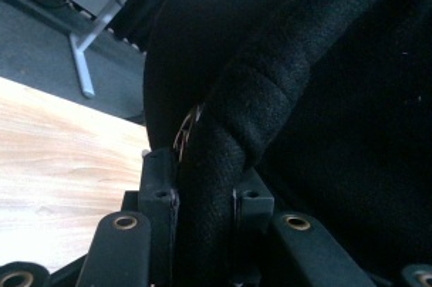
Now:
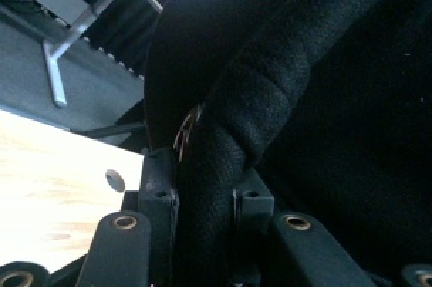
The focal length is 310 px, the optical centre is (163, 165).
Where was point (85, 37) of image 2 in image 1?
[110, 29]
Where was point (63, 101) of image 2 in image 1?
[91, 92]
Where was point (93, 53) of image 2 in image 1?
[117, 44]
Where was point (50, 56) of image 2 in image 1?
[77, 48]
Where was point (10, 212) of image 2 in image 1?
[56, 186]
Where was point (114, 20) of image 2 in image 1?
[138, 9]
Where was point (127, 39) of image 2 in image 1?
[151, 28]
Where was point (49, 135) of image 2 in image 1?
[86, 116]
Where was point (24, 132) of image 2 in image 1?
[64, 113]
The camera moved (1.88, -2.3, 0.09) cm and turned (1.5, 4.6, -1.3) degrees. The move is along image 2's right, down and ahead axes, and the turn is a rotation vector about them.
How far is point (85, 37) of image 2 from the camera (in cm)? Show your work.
Match in image 1: (110, 29)
Lens distortion: small
Without the rotation = (110, 29) rotated by (-1.5, -4.6, 1.3) degrees = (88, 35)
Parallax in x = 88 − 85 = 3 px, too small to triangulate
Depth ≈ 220.5 cm
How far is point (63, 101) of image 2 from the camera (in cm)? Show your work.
Match in image 1: (91, 92)
Lens distortion: small
Without the rotation = (91, 92) rotated by (-1.5, -4.6, 1.3) degrees = (66, 97)
Parallax in y = 97 − 101 = -4 px, too small to triangulate
Depth ≈ 156.4 cm
